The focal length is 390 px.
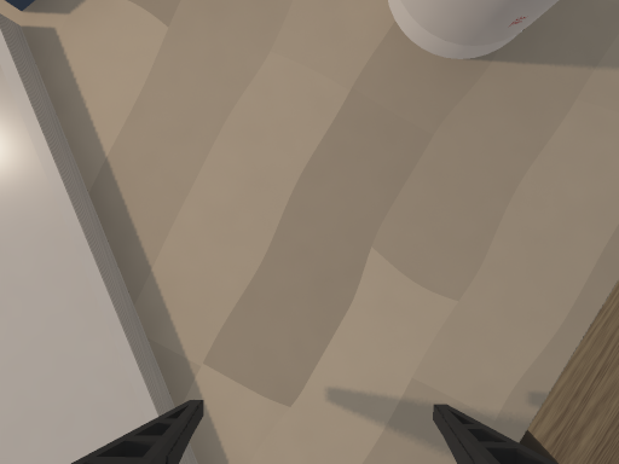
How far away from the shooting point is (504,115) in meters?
0.177

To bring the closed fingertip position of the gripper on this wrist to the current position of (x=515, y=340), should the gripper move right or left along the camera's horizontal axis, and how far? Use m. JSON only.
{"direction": "right", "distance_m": 0.095}

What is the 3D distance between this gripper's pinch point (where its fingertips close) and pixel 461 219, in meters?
0.106

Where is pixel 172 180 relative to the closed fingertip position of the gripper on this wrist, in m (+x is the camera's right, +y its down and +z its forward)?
(-0.068, -0.092, 0.037)

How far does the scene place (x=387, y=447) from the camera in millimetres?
190

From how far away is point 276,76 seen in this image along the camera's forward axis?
0.178 metres

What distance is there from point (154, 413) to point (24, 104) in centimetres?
14.7

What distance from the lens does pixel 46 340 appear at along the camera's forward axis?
0.187m

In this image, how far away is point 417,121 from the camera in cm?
17.8

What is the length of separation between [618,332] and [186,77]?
3.727 feet

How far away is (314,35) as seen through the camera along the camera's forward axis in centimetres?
17.7

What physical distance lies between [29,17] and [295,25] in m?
0.124

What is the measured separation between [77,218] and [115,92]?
61mm

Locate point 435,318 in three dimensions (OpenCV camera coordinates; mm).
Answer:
(61, 41, 185)

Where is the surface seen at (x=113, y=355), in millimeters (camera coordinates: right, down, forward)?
(-95, 60, 187)

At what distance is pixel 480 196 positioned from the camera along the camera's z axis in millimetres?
180

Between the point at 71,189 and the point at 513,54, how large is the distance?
20.8 cm

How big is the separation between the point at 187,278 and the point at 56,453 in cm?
11.0

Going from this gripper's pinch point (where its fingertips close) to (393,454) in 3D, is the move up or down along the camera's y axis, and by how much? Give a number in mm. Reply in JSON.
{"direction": "down", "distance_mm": 43}

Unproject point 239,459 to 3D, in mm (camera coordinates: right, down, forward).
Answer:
(-35, 114, 192)

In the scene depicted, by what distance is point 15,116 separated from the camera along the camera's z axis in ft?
0.588

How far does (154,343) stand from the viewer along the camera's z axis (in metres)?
0.189
